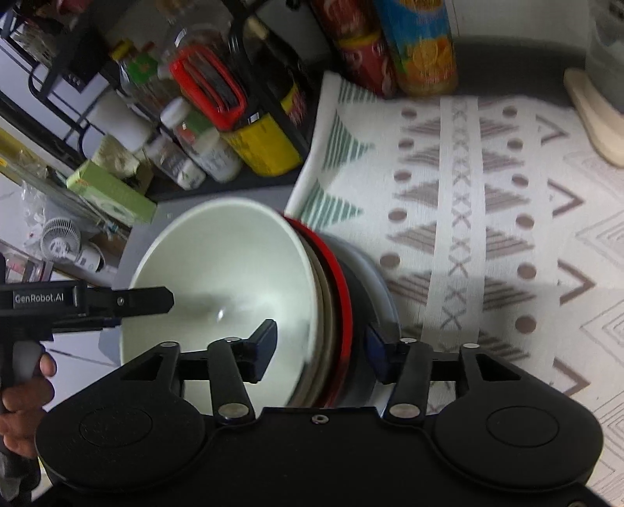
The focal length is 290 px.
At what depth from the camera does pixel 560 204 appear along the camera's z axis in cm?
19.7

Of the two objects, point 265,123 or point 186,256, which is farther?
point 265,123

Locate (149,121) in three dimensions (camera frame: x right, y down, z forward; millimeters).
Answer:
(-261, -206, 354)

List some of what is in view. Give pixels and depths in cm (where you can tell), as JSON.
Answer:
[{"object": "patterned cloth", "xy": [468, 218], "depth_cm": 23.3}, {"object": "white bowl", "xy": [218, 265], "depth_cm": 18.7}, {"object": "orange juice bottle", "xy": [421, 47], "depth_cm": 23.6}, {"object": "grey plate", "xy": [380, 285]}, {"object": "red plate", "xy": [339, 281]}]

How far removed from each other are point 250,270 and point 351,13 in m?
0.297

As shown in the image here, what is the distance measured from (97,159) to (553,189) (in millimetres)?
662

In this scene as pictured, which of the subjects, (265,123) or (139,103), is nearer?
(265,123)

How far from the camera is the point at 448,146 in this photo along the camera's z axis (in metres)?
0.269

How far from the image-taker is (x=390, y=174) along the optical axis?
0.285 m

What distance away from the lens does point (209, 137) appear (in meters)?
0.334

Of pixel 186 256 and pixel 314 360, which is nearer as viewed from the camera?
pixel 314 360

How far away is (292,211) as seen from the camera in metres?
0.289

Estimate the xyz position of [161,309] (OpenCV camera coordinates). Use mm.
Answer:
(-107, 36, 173)

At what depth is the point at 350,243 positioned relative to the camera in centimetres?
27.2

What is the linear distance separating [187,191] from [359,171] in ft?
0.899

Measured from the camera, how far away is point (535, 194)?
21.2 cm

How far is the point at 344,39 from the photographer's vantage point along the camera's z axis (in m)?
0.271

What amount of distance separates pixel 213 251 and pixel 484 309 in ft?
0.675
